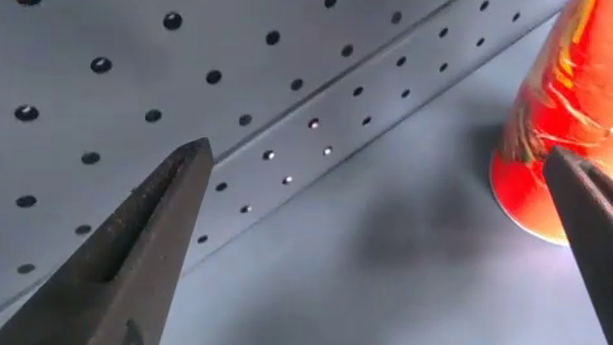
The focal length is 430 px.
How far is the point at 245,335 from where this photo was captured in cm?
19.5

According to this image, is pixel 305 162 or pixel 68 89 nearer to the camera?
pixel 68 89

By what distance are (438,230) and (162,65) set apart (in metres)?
0.137

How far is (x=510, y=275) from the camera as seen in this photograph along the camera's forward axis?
181mm

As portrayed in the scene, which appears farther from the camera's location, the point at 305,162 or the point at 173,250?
the point at 305,162

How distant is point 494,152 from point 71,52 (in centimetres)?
18.0

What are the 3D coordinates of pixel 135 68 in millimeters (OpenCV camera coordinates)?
(-54, -33, 141)

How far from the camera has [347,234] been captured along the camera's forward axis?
207 mm

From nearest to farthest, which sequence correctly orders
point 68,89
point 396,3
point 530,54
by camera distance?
point 68,89, point 396,3, point 530,54

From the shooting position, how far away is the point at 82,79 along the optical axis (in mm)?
135

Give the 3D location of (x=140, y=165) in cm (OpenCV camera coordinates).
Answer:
(-6.2, -0.3, 16.7)

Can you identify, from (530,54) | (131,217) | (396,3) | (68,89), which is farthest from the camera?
(530,54)

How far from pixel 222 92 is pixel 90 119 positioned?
0.148 feet

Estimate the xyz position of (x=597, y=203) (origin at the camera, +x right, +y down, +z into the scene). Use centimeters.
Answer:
(6.7, 0.7, 9.3)

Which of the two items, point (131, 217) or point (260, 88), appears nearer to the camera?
point (131, 217)

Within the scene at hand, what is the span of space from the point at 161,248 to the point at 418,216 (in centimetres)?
13.8

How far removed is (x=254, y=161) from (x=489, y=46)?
146 millimetres

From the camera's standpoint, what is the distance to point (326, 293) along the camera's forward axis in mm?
195

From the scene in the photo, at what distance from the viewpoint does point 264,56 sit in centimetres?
16.3

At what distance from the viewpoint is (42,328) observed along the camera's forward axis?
2.84 inches

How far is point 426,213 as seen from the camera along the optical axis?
0.670 ft

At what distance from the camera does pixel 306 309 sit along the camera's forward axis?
194 millimetres

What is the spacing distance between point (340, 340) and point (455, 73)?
152 millimetres
